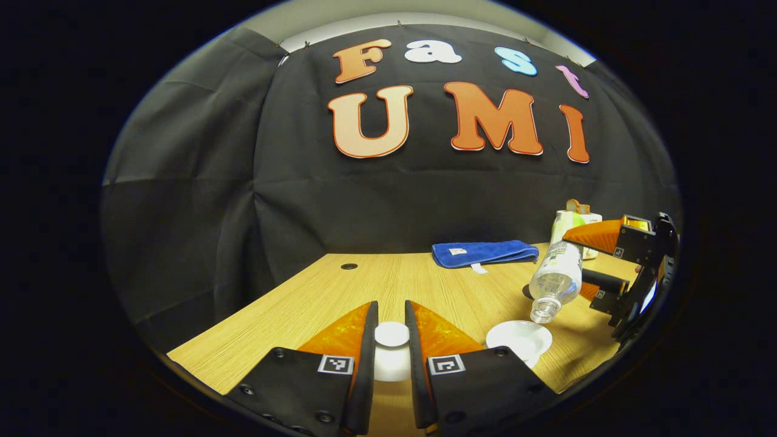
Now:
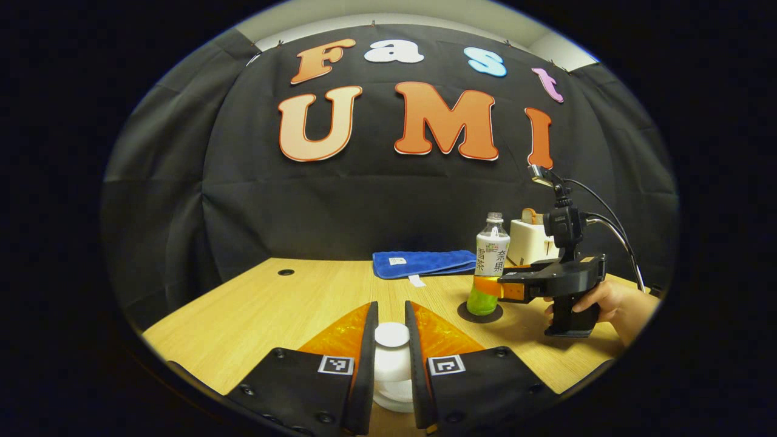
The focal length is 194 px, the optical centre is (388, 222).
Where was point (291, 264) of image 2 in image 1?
[352, 259]
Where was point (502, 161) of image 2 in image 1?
[546, 156]
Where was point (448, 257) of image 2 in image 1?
[504, 246]
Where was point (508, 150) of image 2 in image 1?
[551, 145]
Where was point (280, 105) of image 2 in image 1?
[330, 104]
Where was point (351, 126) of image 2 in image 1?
[408, 124]
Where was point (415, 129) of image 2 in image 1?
[468, 126]
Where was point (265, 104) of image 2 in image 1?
[311, 103]
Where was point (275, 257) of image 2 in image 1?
[333, 252]
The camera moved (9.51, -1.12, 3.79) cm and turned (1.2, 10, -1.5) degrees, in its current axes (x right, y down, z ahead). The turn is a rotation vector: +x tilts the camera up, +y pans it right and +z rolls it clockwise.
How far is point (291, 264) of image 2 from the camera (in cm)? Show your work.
Same point in image 1: (352, 259)
Lens distortion: too large to triangulate
Depth ≈ 64.2 cm
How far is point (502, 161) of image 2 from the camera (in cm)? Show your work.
Same point in image 1: (546, 156)
Lens distortion: too large to triangulate
Depth ≈ 55.9 cm
